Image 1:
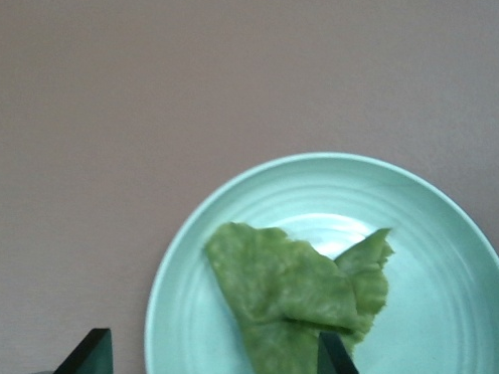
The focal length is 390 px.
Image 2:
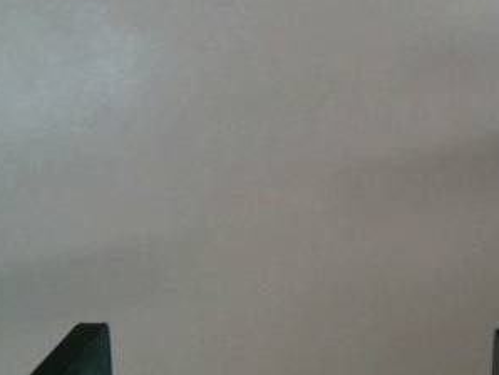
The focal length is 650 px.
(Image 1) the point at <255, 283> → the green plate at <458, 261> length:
11.8cm
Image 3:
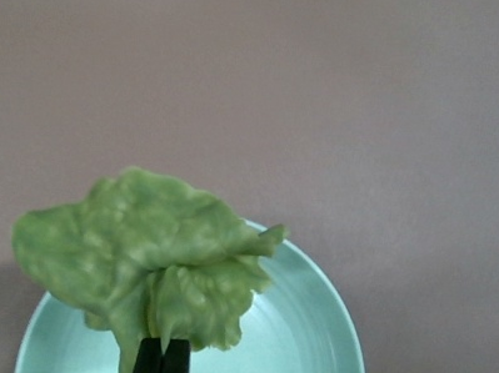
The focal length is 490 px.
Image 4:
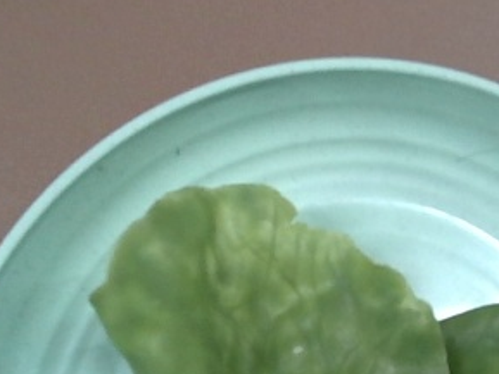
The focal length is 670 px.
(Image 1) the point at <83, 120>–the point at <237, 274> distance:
14.4cm
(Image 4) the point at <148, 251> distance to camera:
15.5cm
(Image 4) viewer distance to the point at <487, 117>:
17.3cm
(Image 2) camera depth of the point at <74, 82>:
44.9cm
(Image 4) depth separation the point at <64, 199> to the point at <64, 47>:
4.5cm
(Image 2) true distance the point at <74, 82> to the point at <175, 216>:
11.2cm
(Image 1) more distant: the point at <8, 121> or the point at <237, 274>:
the point at <8, 121>
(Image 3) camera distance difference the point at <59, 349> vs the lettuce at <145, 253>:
9.7cm
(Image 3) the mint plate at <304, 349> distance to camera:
29.2cm
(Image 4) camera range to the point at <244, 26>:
21.3cm
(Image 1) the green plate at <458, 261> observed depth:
22.4cm
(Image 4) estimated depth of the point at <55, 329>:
16.9cm
